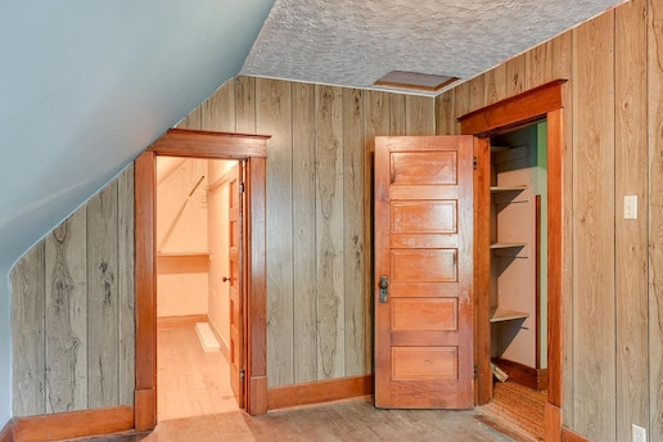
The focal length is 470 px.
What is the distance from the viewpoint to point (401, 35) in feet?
8.91

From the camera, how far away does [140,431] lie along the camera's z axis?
10.00 ft

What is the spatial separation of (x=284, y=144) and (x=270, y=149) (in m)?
0.11

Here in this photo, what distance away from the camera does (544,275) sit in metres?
3.84

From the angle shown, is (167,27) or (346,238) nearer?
(167,27)

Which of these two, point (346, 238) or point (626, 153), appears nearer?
point (626, 153)

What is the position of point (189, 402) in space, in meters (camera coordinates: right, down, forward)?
(-1.06, 1.37, 3.58)

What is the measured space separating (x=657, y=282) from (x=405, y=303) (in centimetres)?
163

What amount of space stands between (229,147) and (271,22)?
3.34ft

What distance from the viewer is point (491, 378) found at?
11.5ft

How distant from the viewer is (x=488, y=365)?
3487 millimetres

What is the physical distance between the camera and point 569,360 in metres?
2.56

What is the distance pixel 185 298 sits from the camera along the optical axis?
6.77 metres

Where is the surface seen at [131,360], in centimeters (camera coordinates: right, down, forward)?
(-129, 90, 311)

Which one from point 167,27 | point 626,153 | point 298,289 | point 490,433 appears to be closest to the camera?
point 167,27

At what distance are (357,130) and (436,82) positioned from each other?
0.71 metres

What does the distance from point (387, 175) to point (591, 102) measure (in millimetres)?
1388

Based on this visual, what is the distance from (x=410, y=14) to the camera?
2465 mm

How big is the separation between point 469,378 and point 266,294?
61.9 inches

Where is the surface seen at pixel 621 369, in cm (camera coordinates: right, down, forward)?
(145, 74, 226)

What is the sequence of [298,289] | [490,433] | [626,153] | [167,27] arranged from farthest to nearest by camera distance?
[298,289] → [490,433] → [626,153] → [167,27]

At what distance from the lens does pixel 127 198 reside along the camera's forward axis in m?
3.14
